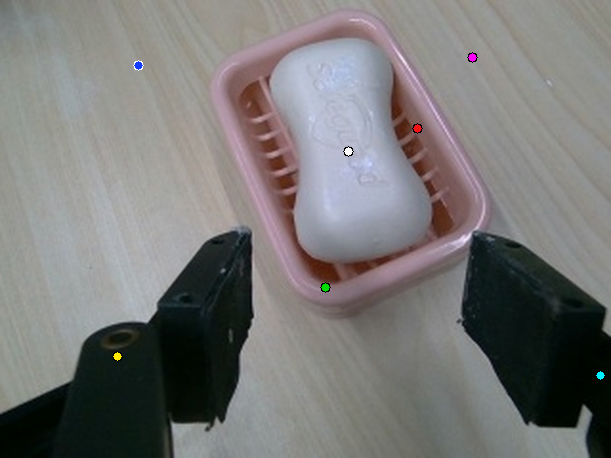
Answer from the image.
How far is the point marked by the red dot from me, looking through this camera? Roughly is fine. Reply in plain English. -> Somewhere near 17 cm.
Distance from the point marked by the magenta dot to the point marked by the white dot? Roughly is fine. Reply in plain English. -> ~11 cm
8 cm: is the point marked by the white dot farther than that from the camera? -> Yes.
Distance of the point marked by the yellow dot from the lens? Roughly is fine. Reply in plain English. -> Roughly 6 cm from the viewpoint.
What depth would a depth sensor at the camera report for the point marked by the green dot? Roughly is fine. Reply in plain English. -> 15 cm or so.
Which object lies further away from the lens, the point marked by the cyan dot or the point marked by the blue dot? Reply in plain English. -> My answer is the point marked by the blue dot.
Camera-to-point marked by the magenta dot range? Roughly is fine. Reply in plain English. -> Looks like 21 cm.
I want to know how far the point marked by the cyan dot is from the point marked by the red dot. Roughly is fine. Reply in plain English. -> My estimate is 13 cm.
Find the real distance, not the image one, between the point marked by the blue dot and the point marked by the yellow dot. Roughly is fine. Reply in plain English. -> I'd say 21 cm.
